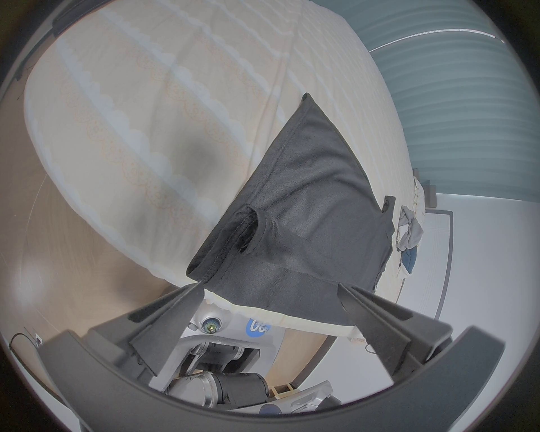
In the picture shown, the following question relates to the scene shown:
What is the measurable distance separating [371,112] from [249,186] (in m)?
0.49

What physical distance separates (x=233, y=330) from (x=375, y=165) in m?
0.60

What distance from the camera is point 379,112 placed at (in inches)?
15.32

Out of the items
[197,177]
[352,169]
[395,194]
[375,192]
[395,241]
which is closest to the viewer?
[197,177]

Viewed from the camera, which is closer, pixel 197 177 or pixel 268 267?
pixel 197 177

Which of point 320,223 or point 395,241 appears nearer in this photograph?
point 320,223

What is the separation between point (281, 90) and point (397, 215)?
736 millimetres

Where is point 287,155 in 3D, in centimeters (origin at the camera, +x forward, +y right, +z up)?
(16.4, 2.2, 7.1)

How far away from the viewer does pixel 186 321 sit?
0.07 metres

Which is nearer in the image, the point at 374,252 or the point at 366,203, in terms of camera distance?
the point at 366,203

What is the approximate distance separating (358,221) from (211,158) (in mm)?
293

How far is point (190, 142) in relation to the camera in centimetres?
11.1

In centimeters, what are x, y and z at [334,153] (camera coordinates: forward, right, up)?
(21.2, 10.5, 10.0)

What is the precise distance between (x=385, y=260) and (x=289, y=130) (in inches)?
22.69

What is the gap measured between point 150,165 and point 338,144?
260 mm

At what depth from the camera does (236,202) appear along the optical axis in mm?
137

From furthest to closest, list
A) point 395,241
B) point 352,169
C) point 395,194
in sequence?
1. point 395,241
2. point 395,194
3. point 352,169

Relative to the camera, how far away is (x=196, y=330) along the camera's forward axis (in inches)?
11.03

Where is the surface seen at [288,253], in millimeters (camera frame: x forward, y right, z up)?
(168, 23, -44)

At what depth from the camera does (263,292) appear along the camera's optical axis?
0.16 meters

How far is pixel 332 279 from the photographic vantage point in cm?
23.4

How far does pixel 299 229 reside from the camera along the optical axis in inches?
7.22

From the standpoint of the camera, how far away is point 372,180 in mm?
327
